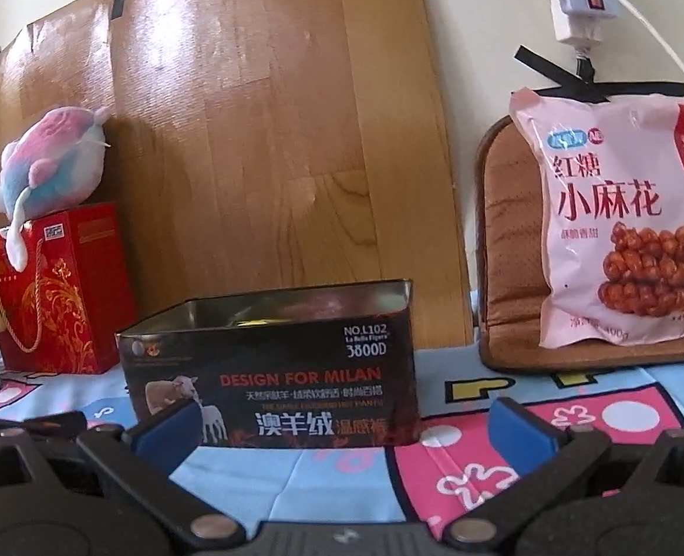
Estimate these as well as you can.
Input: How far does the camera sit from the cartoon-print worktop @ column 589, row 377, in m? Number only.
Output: 0.285
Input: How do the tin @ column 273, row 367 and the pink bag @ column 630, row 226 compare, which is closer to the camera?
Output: tin
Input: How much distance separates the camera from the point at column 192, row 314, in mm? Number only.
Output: 381
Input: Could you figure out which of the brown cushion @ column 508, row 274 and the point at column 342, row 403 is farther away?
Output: brown cushion @ column 508, row 274
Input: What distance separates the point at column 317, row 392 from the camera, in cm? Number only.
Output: 24.9
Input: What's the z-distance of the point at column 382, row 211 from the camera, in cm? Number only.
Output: 45.0
